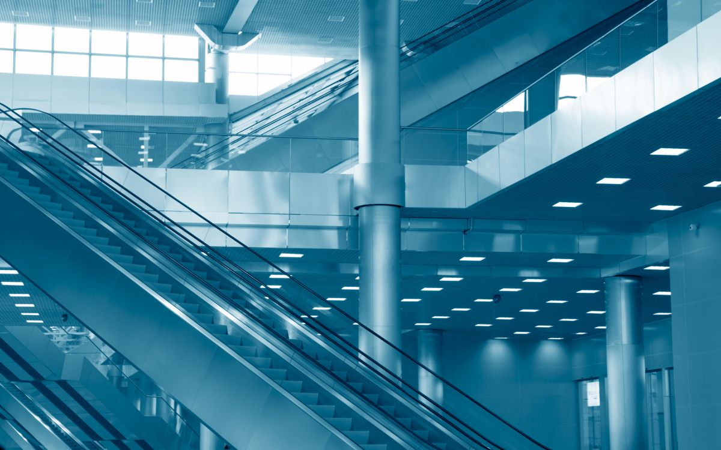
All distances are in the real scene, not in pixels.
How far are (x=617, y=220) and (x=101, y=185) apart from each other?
37.7 ft

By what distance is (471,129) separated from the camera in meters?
19.1

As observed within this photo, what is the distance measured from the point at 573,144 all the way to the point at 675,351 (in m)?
6.58

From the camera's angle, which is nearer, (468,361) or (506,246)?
(506,246)

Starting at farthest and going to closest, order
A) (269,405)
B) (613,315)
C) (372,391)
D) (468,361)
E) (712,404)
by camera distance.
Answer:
(468,361)
(613,315)
(712,404)
(372,391)
(269,405)

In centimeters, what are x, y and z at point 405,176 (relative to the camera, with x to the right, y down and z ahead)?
(99, -106, 1877)

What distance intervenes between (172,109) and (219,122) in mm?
1904

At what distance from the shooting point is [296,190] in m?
19.1

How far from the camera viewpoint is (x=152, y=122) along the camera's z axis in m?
32.5

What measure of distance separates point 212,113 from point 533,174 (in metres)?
18.8

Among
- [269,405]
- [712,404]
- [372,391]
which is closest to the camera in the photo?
[269,405]

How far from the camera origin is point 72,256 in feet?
43.9

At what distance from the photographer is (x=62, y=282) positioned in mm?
13469

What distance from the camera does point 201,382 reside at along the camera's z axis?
479 inches

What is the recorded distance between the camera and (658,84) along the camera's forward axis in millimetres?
12070

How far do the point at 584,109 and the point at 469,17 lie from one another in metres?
13.6

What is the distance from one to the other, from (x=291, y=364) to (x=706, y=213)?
1036cm

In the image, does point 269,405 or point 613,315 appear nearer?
point 269,405

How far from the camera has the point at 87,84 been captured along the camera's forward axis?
31953 mm

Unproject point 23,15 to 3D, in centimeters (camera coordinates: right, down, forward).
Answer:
(-1210, -753, 3078)

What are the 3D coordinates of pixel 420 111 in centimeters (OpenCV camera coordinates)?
(186, -351, 2644)

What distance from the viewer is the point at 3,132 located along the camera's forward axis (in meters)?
17.2
